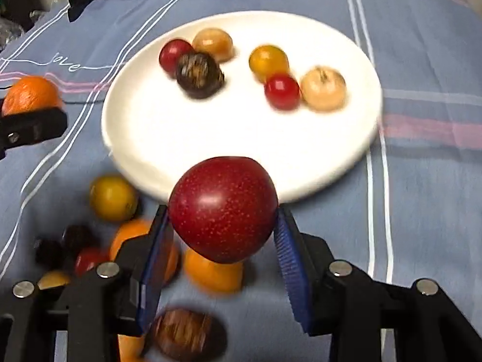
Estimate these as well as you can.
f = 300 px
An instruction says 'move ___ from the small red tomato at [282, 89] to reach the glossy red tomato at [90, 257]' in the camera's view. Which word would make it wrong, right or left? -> right
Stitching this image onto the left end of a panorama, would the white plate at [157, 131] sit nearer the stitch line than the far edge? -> no
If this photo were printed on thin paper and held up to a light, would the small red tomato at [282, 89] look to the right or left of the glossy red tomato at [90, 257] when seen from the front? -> right
